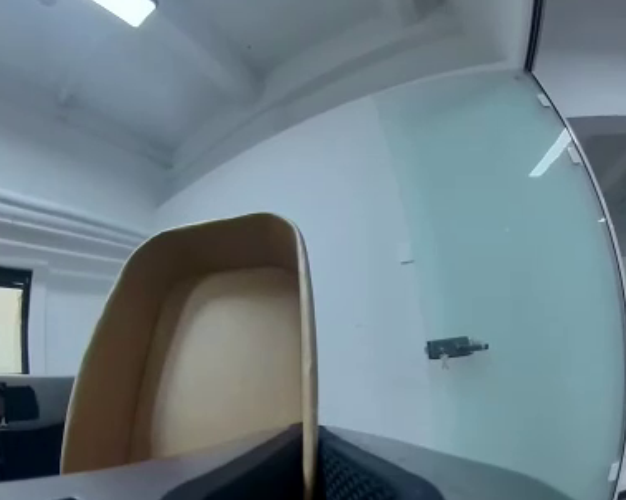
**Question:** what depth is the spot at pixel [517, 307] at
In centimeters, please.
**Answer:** Maybe 88.0 cm.

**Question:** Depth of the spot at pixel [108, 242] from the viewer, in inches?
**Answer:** Approximately 71.4 in.

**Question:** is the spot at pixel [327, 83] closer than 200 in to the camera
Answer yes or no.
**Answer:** yes

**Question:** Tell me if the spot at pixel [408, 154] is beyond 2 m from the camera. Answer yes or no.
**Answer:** no

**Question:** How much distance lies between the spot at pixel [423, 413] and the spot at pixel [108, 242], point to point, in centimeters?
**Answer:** approx 259.5 cm

